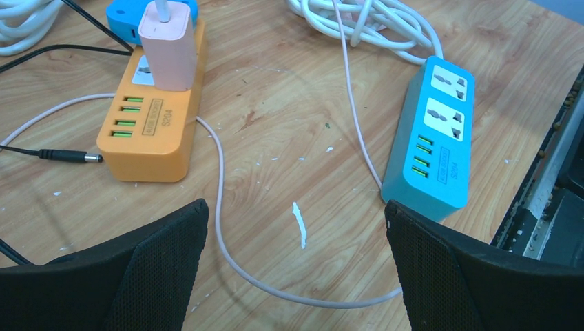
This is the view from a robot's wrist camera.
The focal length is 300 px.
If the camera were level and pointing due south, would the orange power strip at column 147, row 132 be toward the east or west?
east
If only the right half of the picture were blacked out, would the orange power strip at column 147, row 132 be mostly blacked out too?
no
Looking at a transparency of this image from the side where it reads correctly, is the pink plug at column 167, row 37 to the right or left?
left
